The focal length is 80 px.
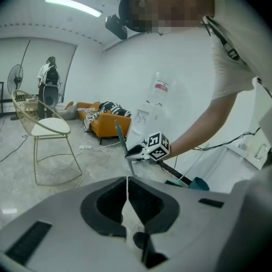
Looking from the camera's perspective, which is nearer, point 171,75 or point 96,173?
point 96,173

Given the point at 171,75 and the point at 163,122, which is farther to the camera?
the point at 163,122

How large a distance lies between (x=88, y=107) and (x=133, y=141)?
205.4cm

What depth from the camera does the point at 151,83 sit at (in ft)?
3.296

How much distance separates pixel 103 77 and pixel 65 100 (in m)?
1.577

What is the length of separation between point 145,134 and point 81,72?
10.470 ft

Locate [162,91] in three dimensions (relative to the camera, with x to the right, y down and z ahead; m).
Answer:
(0.351, -0.579, 0.953)

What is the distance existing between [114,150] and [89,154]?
435mm

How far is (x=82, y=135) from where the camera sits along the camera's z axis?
4.553ft

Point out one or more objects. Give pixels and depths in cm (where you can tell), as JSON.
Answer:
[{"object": "orange sofa", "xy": [101, 119], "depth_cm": 115.6}, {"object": "handle", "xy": [121, 139]}]

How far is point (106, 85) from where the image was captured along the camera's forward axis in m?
2.119

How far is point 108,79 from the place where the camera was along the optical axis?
2.062m

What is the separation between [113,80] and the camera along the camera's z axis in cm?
194.3

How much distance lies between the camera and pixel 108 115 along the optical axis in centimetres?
121.7

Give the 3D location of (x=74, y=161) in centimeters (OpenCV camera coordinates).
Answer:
(-73.9, 31.2, 78.0)

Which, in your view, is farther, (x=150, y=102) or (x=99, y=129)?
(x=99, y=129)

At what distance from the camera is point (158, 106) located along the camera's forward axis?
1.045 metres

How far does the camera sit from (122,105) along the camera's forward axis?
5.892ft
